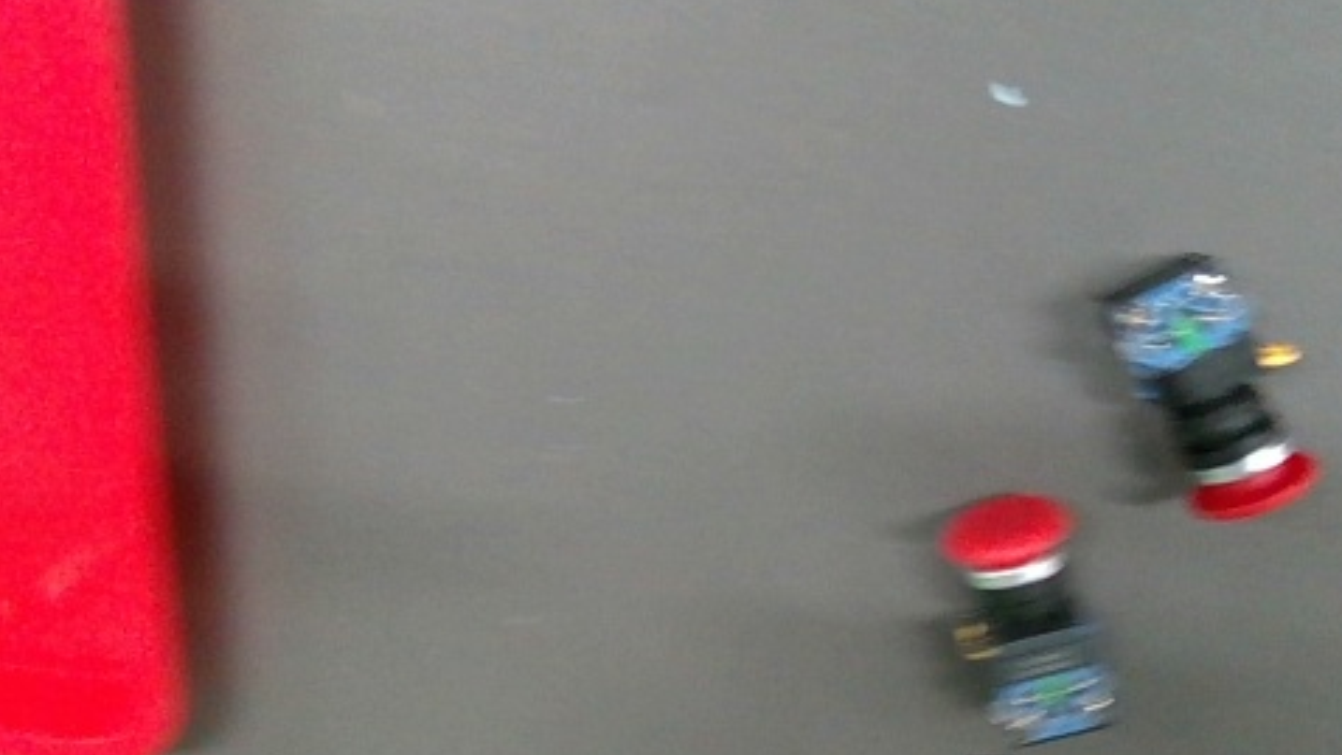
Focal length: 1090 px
Prompt: What does the red-capped button at (x=1000, y=534) measure lengthwise?
Response: It measures roughly 1.7 inches.

